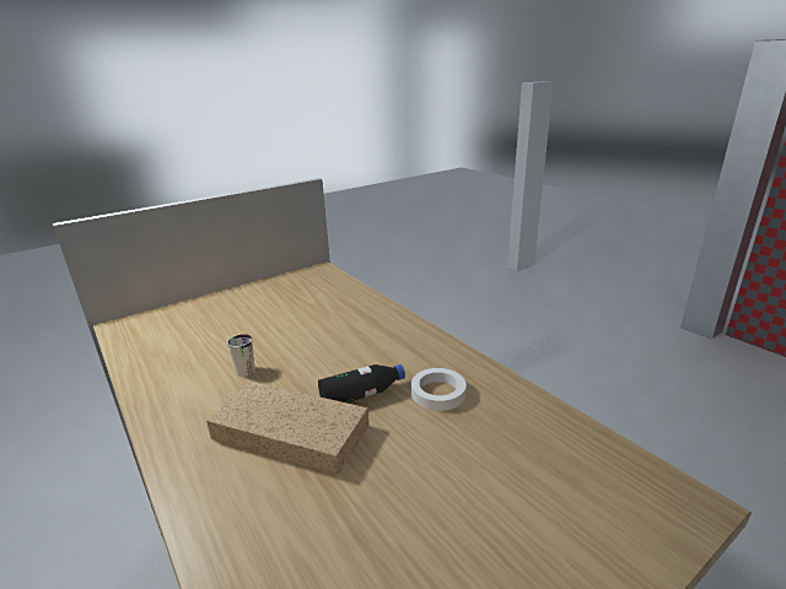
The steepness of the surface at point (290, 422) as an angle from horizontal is 0 deg.
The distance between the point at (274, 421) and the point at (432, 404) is 28.8 cm.
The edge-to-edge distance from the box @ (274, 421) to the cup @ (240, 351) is 7.7 cm.
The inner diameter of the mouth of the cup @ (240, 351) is 4.8 cm.
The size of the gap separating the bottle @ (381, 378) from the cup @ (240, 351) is 17.7 cm.
